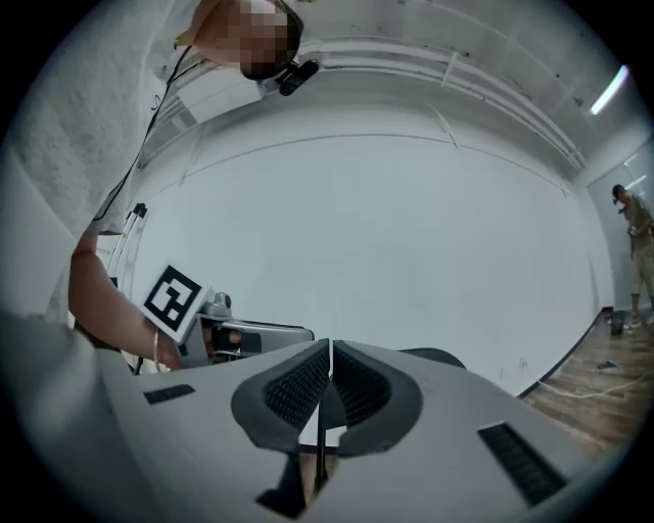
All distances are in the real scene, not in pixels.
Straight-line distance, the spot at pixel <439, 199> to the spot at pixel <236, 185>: 52.7in.
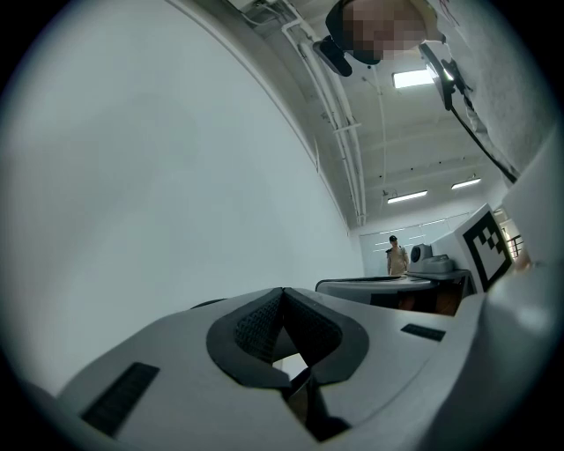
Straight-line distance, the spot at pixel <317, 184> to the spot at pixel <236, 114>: 39.2in.
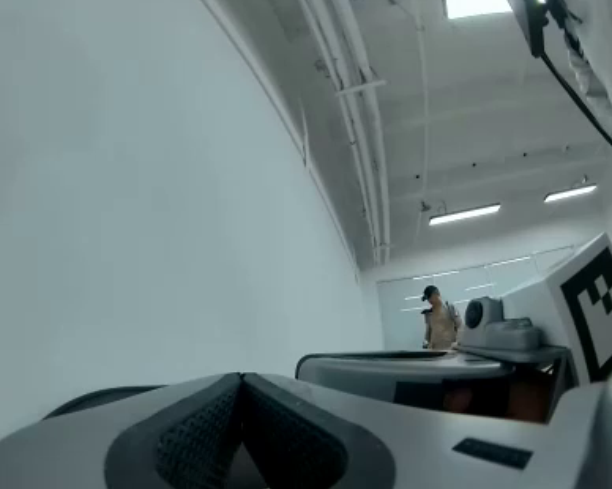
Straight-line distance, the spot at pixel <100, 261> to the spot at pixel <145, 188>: 5.3in.
